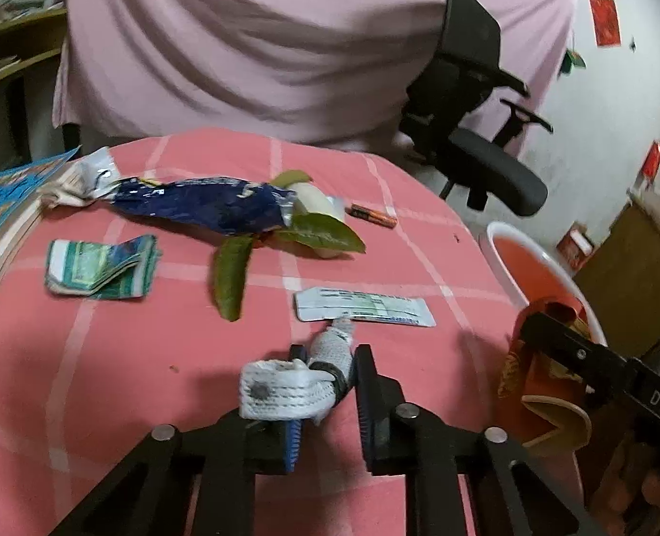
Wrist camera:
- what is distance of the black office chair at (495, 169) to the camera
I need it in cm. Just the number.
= 56.9
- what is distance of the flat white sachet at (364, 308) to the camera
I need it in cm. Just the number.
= 16.5
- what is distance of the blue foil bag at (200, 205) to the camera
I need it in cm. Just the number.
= 15.8
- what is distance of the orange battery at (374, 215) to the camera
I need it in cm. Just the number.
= 24.1
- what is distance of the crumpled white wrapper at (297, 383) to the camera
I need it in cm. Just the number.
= 7.9
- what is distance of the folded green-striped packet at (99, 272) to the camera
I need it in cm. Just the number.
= 11.1
